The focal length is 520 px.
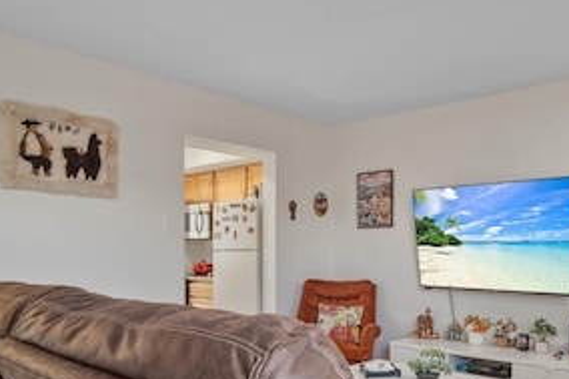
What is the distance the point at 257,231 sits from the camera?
16.1 ft

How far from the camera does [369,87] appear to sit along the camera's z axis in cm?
399

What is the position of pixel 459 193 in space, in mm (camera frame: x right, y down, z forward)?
(1383, 30, 3923)

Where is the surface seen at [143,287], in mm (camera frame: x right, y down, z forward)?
(-912, 698, 3777)

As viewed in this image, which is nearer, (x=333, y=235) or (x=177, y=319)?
(x=177, y=319)

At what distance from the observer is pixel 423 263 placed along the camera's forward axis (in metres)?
4.17

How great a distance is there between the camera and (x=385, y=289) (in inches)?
180

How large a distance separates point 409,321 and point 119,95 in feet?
9.05

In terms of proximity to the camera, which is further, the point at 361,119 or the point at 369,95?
the point at 361,119

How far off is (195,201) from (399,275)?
125 inches

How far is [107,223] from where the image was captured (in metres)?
3.71

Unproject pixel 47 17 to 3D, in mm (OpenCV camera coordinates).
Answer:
(-1173, -856, 3270)

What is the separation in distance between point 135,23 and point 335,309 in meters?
2.52

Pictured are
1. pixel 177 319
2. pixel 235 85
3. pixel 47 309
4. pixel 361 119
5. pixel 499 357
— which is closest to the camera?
pixel 177 319

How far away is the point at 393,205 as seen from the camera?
4579 mm

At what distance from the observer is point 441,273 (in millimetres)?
4019

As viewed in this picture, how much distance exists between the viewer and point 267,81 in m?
4.01

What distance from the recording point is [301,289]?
15.7 feet

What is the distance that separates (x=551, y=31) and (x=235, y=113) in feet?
8.23

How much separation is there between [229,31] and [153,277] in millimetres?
1720

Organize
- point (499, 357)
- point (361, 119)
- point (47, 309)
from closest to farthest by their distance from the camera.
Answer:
point (47, 309) < point (499, 357) < point (361, 119)

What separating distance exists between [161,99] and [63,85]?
618 millimetres
